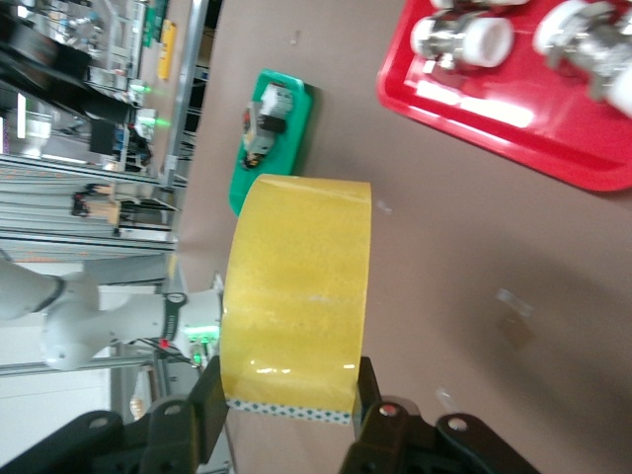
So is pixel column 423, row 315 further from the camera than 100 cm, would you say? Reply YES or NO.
NO

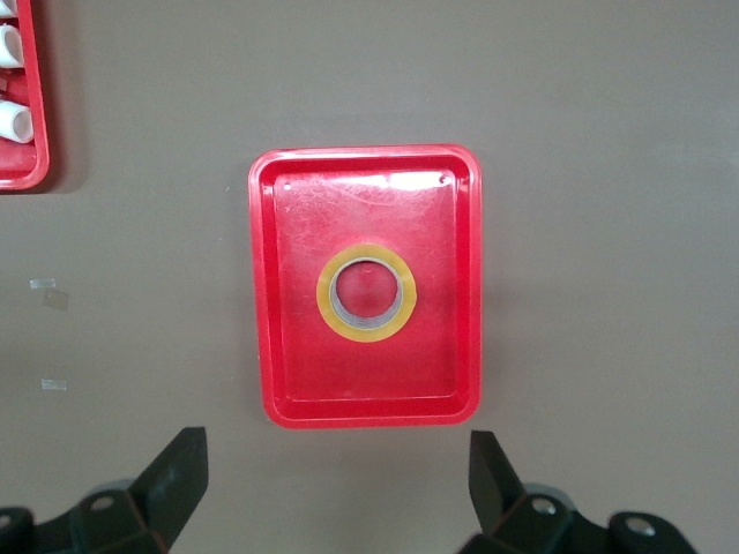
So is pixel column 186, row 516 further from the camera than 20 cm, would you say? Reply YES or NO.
NO

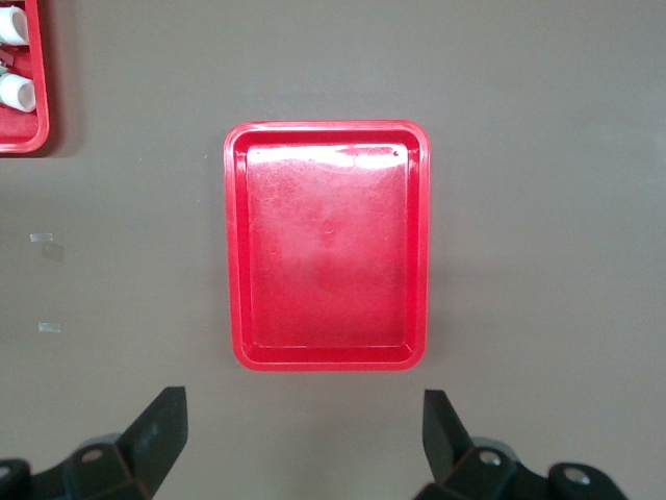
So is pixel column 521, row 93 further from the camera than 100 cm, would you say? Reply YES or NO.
NO

